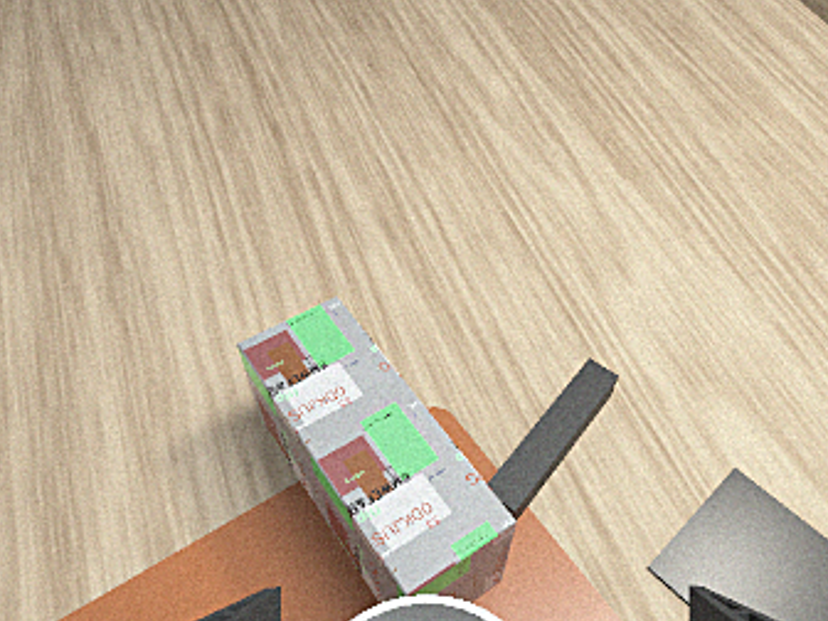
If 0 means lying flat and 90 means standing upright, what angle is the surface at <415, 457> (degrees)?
around 0 degrees
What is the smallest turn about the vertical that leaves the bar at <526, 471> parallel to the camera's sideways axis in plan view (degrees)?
around 51 degrees
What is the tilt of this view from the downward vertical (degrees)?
around 39 degrees
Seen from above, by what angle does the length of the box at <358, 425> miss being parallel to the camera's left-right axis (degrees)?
around 57 degrees
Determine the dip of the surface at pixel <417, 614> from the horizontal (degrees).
around 80 degrees
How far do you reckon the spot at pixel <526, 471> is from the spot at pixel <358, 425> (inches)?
around 4 in
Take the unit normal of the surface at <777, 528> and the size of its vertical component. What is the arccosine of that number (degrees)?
around 0 degrees
